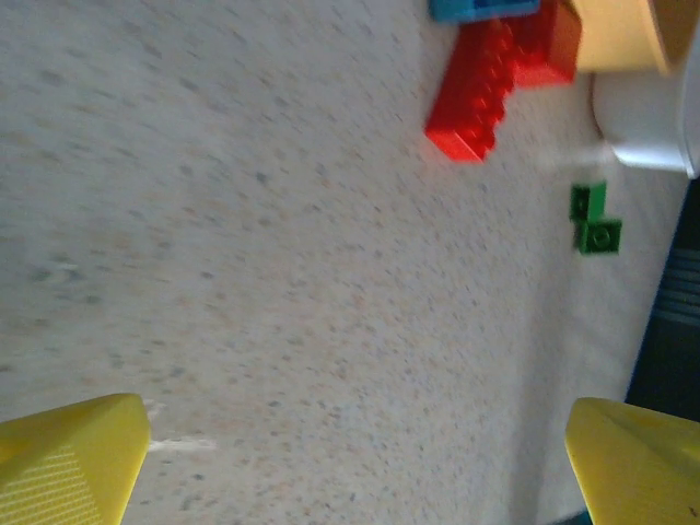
Depth of the spot at (459, 246) from the viewer?
254mm
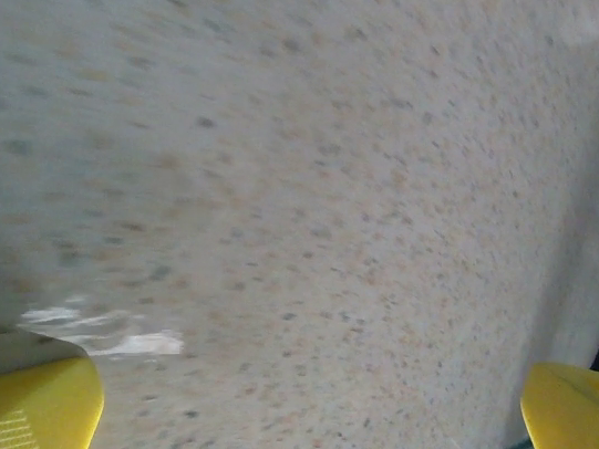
Depth of the spot at (206, 119) from the viewer?
93mm
